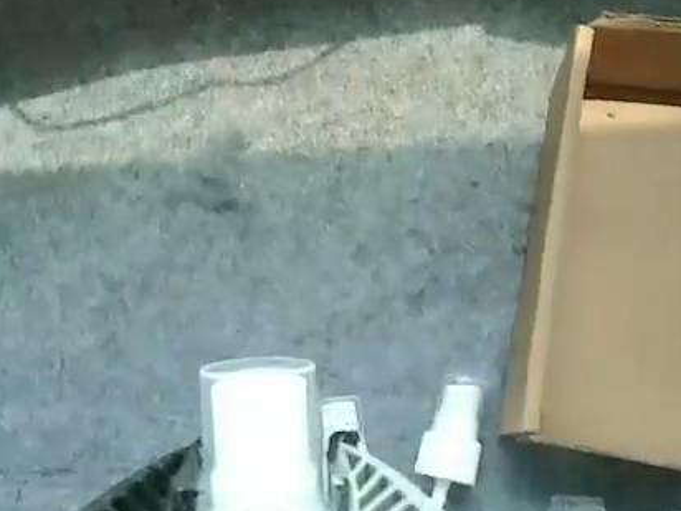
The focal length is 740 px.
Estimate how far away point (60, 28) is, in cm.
34.3
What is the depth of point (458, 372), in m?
0.298
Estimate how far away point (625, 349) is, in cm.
28.6
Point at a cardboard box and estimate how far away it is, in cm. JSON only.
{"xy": [638, 343], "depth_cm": 28.6}
